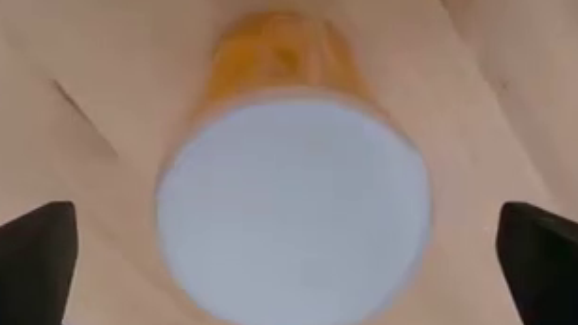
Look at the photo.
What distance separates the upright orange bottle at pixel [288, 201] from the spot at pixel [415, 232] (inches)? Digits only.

0.8

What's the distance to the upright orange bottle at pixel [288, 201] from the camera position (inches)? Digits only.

3.7

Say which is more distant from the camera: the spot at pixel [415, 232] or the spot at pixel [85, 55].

spot at pixel [85, 55]

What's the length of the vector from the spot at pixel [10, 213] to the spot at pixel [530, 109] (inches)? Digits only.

5.8

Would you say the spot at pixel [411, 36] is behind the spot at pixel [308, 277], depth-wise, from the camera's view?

Yes

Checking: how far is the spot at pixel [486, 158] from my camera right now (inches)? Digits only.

6.6

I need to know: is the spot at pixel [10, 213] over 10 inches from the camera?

No

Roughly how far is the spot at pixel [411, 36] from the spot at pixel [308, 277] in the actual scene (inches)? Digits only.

3.0

